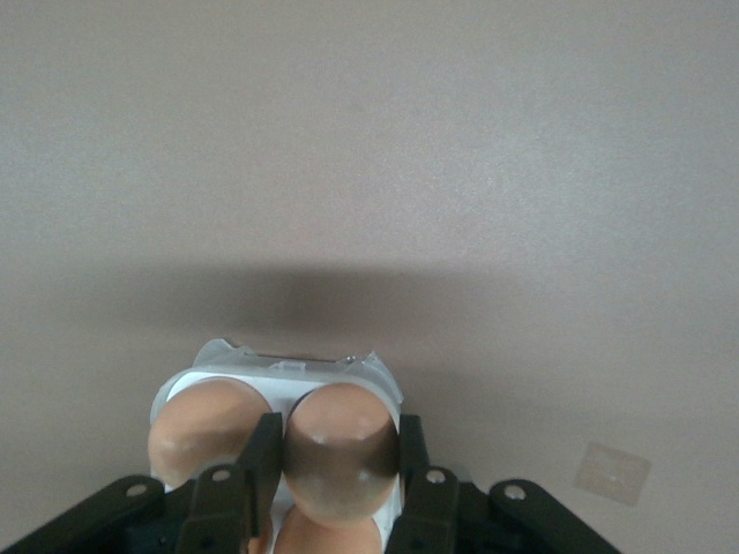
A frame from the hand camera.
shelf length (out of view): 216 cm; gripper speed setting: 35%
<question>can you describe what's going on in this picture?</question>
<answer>a black two-fingered gripper is reaching in from the bottom, with its fingers on either side of a brown egg. the egg sits with others in a pale carton on a plain greyish-beige surface. there's a soft shadow just beyond the carton and a faint square patch off to the right.</answer>
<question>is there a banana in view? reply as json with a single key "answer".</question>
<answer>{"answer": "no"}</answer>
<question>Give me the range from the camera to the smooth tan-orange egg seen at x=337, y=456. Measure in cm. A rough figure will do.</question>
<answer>14 centimeters</answer>
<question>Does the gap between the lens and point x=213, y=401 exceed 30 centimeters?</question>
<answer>no</answer>
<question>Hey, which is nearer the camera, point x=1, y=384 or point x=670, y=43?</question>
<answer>point x=670, y=43</answer>
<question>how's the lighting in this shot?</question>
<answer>it's fairly dim and soft, with a blurry shadow across the surface.</answer>
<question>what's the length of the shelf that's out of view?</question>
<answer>216 cm</answer>
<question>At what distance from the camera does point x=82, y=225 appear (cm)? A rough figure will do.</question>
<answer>21 centimeters</answer>
